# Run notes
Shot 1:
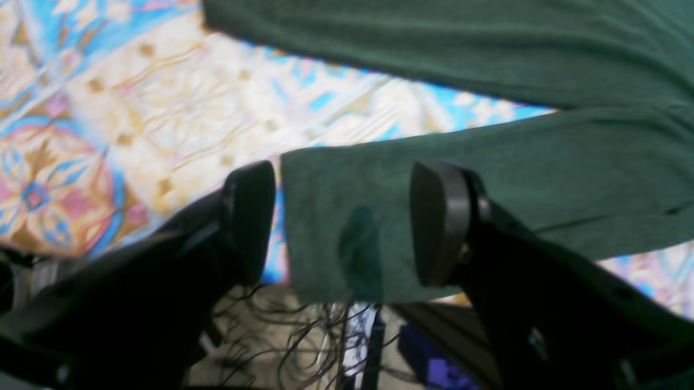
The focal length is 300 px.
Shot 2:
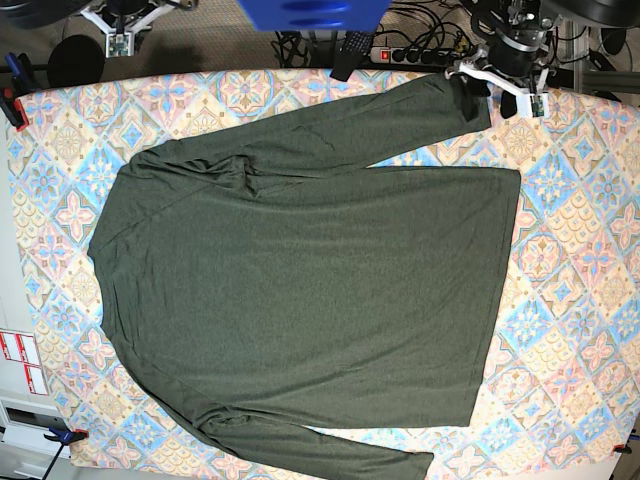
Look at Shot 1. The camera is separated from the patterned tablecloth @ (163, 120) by 17.7cm.
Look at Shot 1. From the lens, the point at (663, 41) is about 24.0cm away.
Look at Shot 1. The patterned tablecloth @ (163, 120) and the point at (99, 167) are 4.4cm apart.
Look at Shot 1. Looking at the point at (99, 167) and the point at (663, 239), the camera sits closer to the point at (99, 167).
